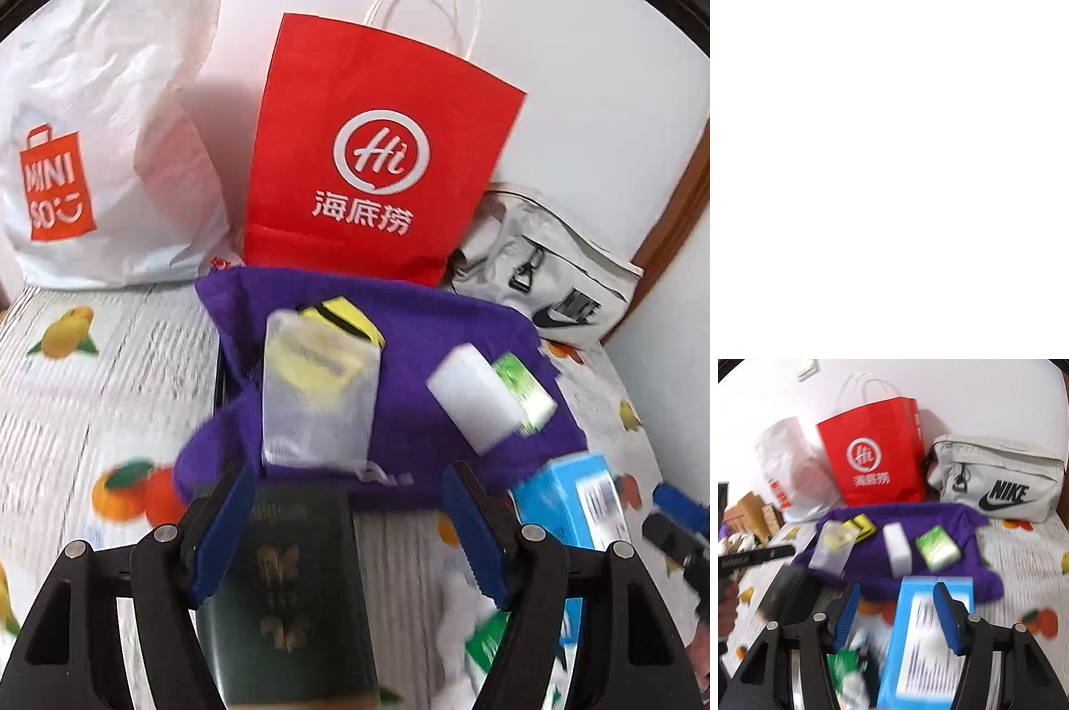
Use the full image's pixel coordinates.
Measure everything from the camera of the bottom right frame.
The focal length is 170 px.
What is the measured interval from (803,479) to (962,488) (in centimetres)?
39.8

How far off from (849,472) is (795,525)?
271 millimetres

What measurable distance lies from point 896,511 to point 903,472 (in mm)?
92

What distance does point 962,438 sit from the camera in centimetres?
27.8

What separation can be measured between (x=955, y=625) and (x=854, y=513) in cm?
37.3

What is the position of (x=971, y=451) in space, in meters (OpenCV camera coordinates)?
(0.157, -0.171, 0.281)

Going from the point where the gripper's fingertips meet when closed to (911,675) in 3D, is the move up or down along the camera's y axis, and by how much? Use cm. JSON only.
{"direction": "down", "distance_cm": 8.8}

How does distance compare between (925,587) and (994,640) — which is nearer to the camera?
(994,640)

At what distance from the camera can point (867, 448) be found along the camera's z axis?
33.6cm

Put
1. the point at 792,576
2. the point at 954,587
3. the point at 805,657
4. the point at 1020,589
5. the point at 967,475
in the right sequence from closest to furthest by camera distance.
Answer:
the point at 805,657, the point at 954,587, the point at 1020,589, the point at 792,576, the point at 967,475

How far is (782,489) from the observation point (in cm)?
37.8

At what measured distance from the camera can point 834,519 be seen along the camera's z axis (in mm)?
415

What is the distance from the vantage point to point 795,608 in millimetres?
209

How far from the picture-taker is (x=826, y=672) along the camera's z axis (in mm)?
41

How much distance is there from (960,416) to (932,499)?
0.247 meters

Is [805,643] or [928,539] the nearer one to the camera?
[805,643]

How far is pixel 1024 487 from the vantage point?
25.7cm

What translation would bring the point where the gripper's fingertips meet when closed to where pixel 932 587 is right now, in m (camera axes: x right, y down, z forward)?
(0.041, 0.018, 0.053)

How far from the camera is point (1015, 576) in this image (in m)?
0.217

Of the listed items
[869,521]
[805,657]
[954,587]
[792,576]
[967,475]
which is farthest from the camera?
[869,521]

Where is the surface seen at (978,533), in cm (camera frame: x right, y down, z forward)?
(17.5, -0.3, 31.1)

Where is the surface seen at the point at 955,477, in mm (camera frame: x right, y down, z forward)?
(133, -124, 325)

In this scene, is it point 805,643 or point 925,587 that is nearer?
point 805,643

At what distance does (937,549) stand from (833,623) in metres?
0.216

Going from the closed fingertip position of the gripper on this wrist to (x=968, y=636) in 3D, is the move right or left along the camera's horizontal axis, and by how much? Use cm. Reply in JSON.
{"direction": "right", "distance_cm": 3.3}

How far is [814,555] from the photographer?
1.025ft

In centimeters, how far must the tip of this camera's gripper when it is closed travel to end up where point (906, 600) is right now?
6.0
